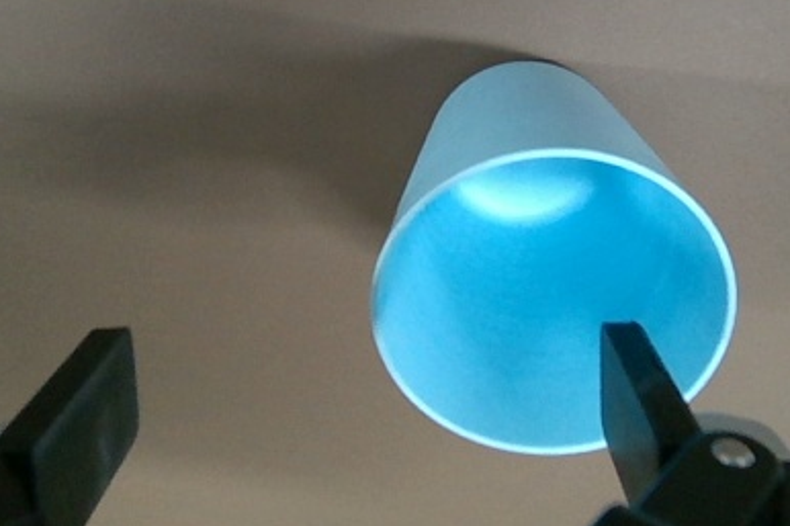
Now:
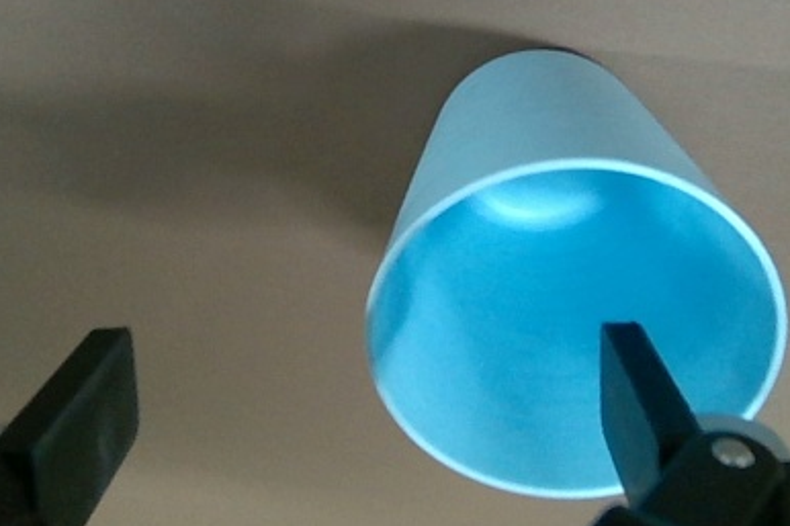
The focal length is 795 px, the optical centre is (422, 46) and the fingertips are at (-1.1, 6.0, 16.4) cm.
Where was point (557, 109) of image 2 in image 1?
[542, 113]
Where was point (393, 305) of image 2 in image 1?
[395, 283]
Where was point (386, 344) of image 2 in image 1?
[389, 319]
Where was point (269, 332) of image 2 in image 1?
[273, 321]
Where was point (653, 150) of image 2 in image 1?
[628, 148]
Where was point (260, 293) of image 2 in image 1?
[266, 283]
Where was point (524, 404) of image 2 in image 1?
[513, 373]
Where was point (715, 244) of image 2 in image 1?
[682, 231]
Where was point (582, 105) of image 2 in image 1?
[561, 107]
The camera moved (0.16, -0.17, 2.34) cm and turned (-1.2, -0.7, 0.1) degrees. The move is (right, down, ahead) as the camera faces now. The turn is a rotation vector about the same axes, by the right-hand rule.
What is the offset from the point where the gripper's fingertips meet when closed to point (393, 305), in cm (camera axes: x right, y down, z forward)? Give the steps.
In image 1: (395, 283)
Lens distortion: small
Corrected for the turn = (395, 283) rotated by (1.2, 0.7, -0.1) degrees = (405, 265)
Parallax in y = 265 - 305 = -40 px
Pixels from centre = 265 - 46 = 219 px
Depth = (focal length * move down - pixels from centre * move ahead) / parallax = (795 * (-0.17) - 219 * 2.34) / (-40) = (-135.15 - 512.46) / (-40) = -647.61 / (-40) = 16.2 cm
Right of the camera = (x - centre x) * depth / focal length = (393 - 422) * 16.2 / 795 = -0.6 cm
Down from the camera = (y - centre y) * depth / focal length = (305 - 46) * 16.2 / 795 = 5.3 cm
From the fingertips = (right, down, depth) - fingertips = (-0.6, 5.3, 16.2) - (-1.1, 6.0, 16.4) = (0.5, -0.7, -0.2) cm
Is that point where the fingertips would close? yes
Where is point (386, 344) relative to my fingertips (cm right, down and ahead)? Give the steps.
In image 1: (389, 319)
Lens distortion: small
Corrected for the turn = (389, 319) rotated by (1.2, 0.7, -0.1) degrees = (399, 300)
Parallax in y = 300 - 344 = -44 px
Pixels from centre = 300 - 46 = 254 px
Depth = (focal length * move down - pixels from centre * move ahead) / parallax = (795 * (-0.17) - 254 * 2.34) / (-44) = (-135.15 - 594.36) / (-44) = -729.51 / (-44) = 16.6 cm
Right of the camera = (x - centre x) * depth / focal length = (386 - 422) * 16.6 / 795 = -0.8 cm
Down from the camera = (y - centre y) * depth / focal length = (344 - 46) * 16.6 / 795 = 6.2 cm
From the fingertips = (right, down, depth) - fingertips = (-0.8, 6.2, 16.6) - (-1.1, 6.0, 16.4) = (0.3, 0.2, 0.2) cm
Is that point where the fingertips would close? yes
